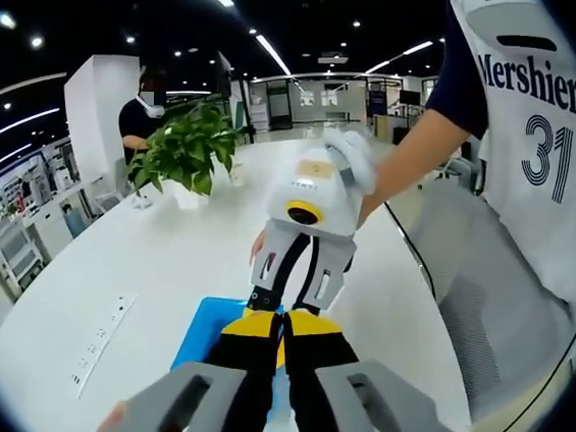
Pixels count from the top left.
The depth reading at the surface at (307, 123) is 18.5 ft.
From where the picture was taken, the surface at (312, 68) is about 16.5 ft away.
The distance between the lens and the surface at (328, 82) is 16.9 ft.
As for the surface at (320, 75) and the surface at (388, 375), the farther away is the surface at (320, 75).
